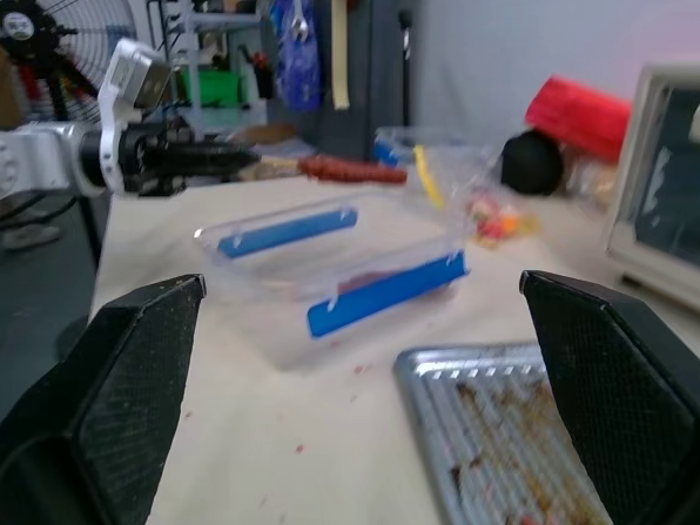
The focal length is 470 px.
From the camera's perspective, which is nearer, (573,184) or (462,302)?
(462,302)

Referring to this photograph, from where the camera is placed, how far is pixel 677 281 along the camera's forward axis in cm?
38.1

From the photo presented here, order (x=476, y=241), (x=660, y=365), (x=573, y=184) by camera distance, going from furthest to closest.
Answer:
1. (x=573, y=184)
2. (x=476, y=241)
3. (x=660, y=365)

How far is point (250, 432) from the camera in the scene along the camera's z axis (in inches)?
10.12

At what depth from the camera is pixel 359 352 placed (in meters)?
0.32

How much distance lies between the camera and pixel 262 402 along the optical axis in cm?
27.9

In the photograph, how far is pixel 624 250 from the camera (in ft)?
1.38

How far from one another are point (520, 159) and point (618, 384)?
0.64 meters

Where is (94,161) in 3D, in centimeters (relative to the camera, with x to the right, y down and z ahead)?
(-20.4, -8.1, 36.5)

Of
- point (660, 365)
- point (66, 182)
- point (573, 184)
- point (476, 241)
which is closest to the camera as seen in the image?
point (660, 365)

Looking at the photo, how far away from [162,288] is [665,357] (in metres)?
0.08

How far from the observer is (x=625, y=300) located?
3.04 inches

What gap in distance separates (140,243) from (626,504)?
1.635 feet

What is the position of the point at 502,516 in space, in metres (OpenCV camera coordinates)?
(0.069, 0.115, 0.207)

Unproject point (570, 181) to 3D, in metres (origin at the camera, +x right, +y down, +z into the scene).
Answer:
(0.323, -0.119, 0.681)

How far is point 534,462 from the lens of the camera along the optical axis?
23.4 cm

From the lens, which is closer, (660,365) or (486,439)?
(660,365)

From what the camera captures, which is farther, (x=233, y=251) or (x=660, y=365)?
(x=233, y=251)

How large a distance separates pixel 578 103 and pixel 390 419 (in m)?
0.55

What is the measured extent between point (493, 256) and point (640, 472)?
0.43 meters

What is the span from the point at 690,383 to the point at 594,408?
1.6cm

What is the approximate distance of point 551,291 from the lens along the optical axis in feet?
0.30

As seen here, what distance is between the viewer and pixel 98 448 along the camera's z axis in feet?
0.19
